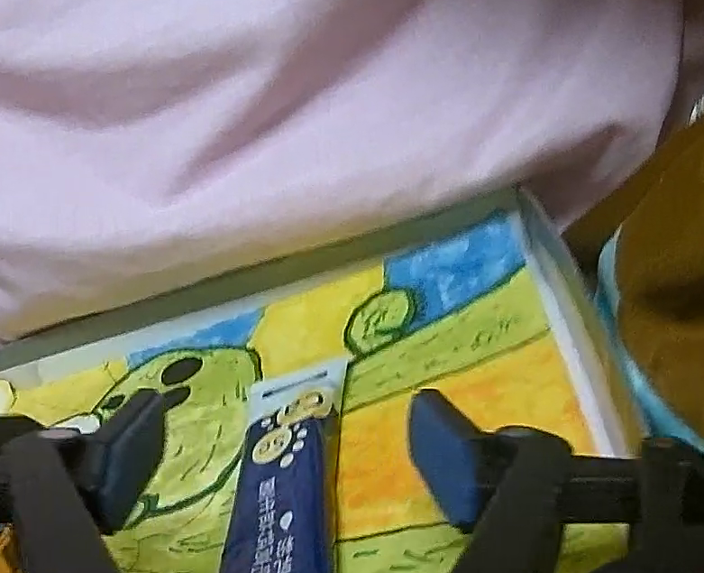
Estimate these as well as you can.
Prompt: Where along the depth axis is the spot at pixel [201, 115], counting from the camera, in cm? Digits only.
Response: 32.4

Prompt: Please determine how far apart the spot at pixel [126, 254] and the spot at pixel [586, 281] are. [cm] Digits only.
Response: 21.9

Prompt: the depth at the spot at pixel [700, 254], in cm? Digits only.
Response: 14.8

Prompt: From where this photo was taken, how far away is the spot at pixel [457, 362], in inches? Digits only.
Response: 10.0

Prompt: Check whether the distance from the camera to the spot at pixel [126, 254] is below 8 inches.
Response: no

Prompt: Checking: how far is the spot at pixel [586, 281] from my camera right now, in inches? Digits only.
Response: 8.7

